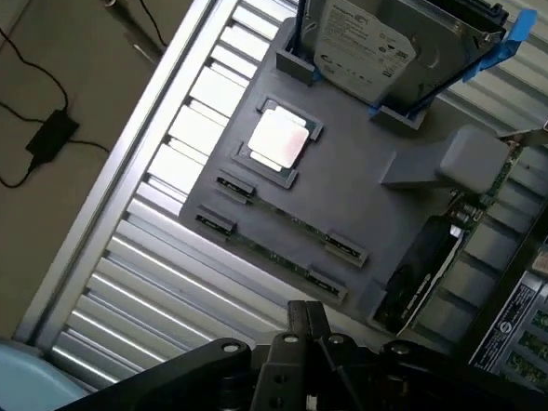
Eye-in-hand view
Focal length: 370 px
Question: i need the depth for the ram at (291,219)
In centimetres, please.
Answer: 32.6

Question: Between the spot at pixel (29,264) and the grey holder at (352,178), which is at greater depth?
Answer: spot at pixel (29,264)

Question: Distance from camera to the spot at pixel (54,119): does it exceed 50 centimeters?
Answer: yes

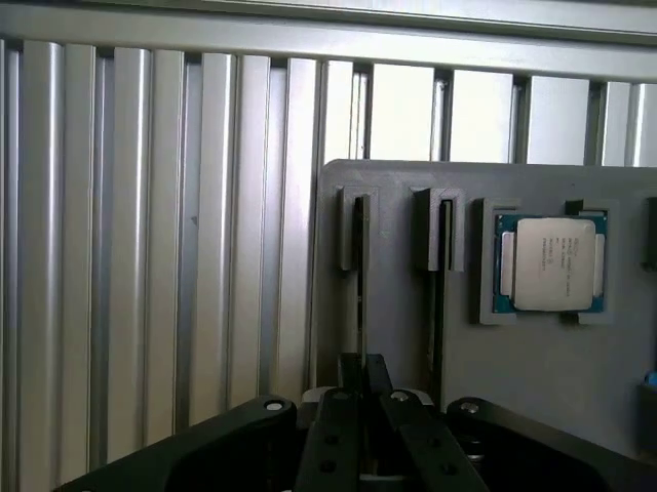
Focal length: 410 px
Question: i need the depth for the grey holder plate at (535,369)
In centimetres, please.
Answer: 19.5

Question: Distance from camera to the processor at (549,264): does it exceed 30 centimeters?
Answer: no

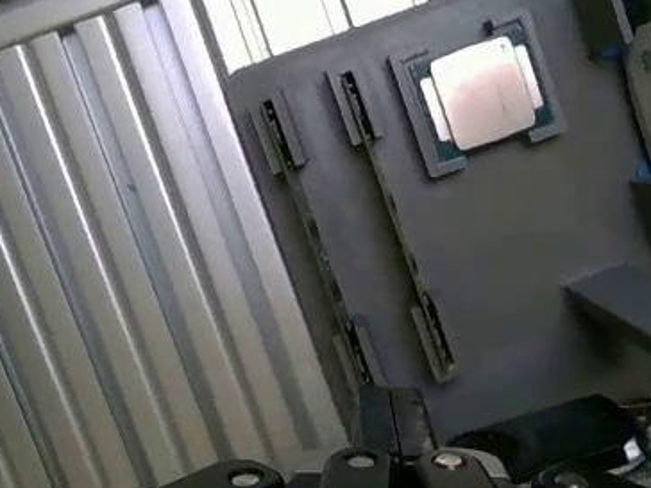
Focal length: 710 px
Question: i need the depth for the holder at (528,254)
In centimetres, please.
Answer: 32.7

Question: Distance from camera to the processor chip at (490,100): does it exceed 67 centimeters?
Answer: no

